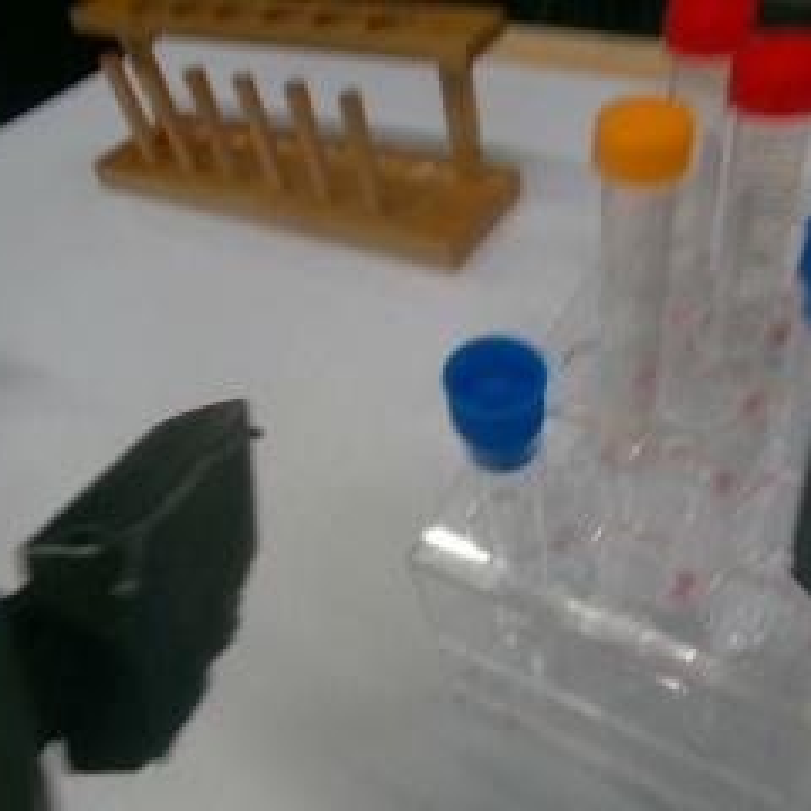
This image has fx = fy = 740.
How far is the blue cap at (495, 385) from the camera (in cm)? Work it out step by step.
Physical size ~ 2.1 cm
Edge pixels: (495, 336), (495, 468)
Size in pixels = 468 - 336 = 132 px
Distance from the camera = focal length * physical size / size in pixels = 740 * 2.1 / 132 = 11.8 cm
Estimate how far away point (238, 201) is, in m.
0.37
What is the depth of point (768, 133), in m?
0.16
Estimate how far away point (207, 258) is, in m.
0.36
